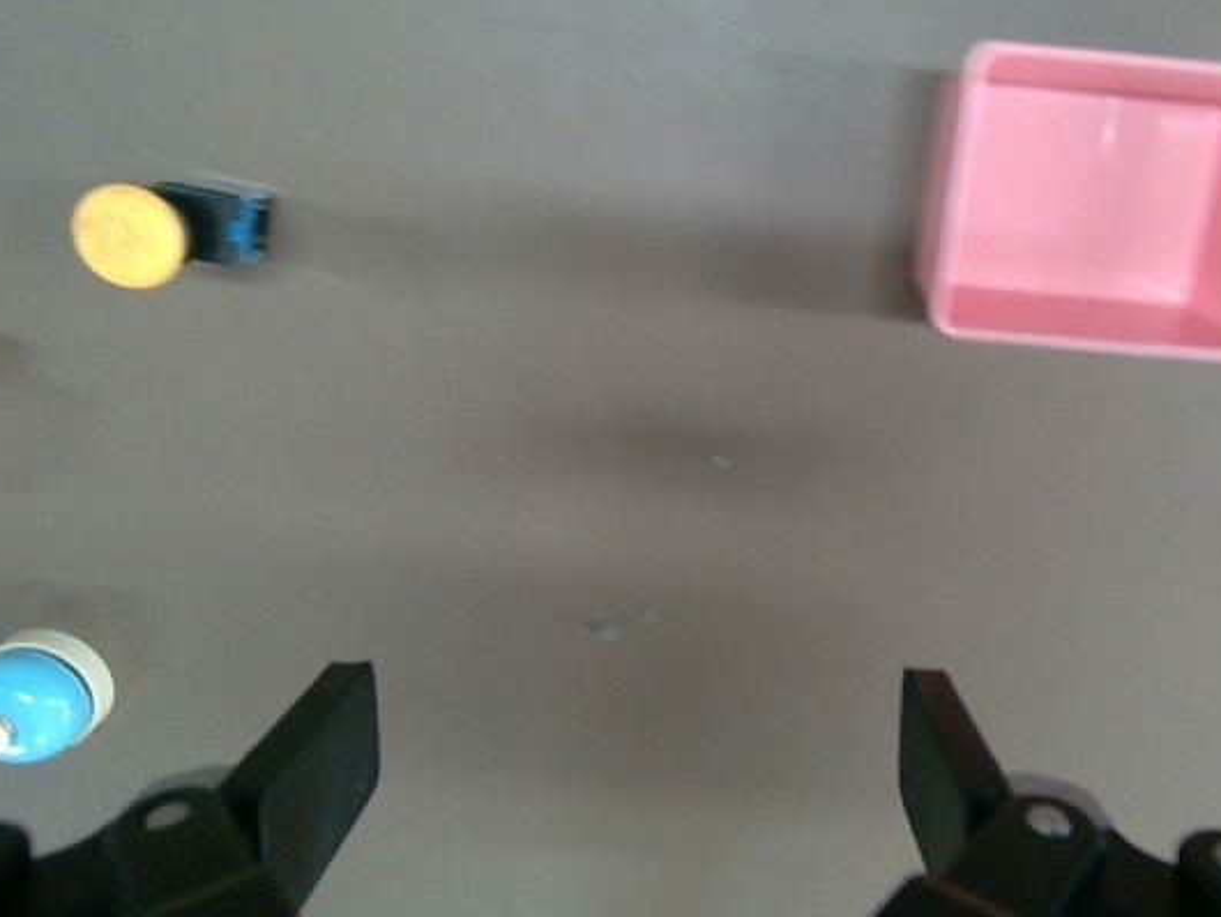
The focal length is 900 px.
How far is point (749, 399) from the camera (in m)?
0.426
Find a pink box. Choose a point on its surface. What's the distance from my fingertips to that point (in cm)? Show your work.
Where the fingertips would meet: pixel (647, 692), depth ≈ 16.4 cm
Pink box: pixel (1139, 199), depth ≈ 40.1 cm
Ahead = object depth − fingertip depth = 40.1 − 16.4 = 23.7 cm
Right of the fingertips ≈ 20.7 cm
Down from the fingertips ≈ -13.6 cm
Total distance = √(ahead² + right² + down²) = √(23.7² + 20.7² + (-13.6)²) = 34.3 cm
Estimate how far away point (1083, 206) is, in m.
0.402
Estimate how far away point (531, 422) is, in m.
0.428
